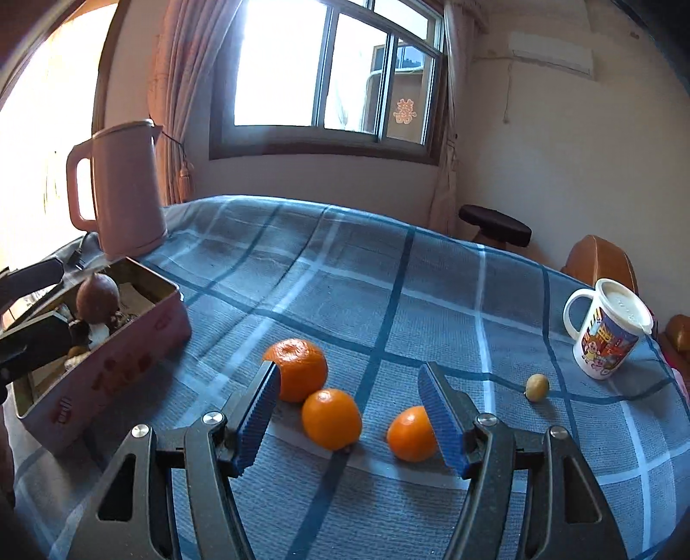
The segment joining the small yellowish fruit near (x=537, y=386) and the spot at (x=157, y=388) has a length of 12.7 in.
From the spot at (x=279, y=233) to the spot at (x=310, y=268) it is 3.4 in.
Along the camera's viewing axis, the small yellowish fruit near (x=537, y=386) is 7.2 in out.
The estimated distance from the spot at (x=455, y=281) to the spot at (x=419, y=434) is 8.8 in.
The extra depth of the spot at (x=157, y=388) over the spot at (x=339, y=483) is 1.2 in.
The straight-line distance between the spot at (x=325, y=188) and the spot at (x=339, y=483) is 59.4 in.
Along the camera's viewing axis, the spot at (x=325, y=188) is 56.6 in out.
